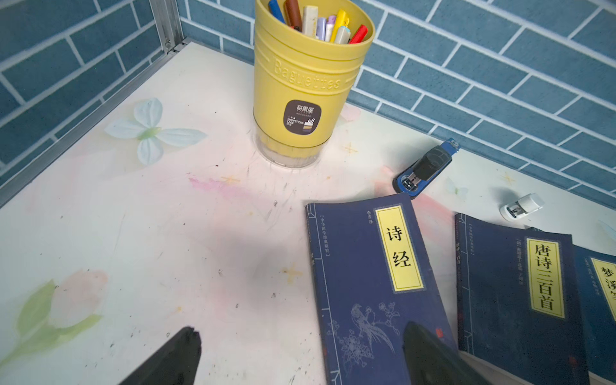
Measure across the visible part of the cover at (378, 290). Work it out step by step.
Actual span: about 12.9 cm
Edges: (316, 299), (435, 283)
Span in pixels = sqrt((435 - 316)^2 + (299 - 283)^2) = 120 px
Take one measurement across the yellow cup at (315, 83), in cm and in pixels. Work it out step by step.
Actual span: about 10.3 cm
Edges: (255, 82), (353, 84)
Span in pixels = sqrt((353 - 255)^2 + (84 - 82)^2) = 98 px
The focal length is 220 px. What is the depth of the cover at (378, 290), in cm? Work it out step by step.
Depth = focal length * actual span / span in pixels = 220 * 12.9 / 120 = 23.6 cm
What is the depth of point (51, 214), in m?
0.217
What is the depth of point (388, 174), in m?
0.342
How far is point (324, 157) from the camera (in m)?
0.331
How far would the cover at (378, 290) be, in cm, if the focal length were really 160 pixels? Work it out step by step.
Depth = focal length * actual span / span in pixels = 160 * 12.9 / 120 = 17.2 cm
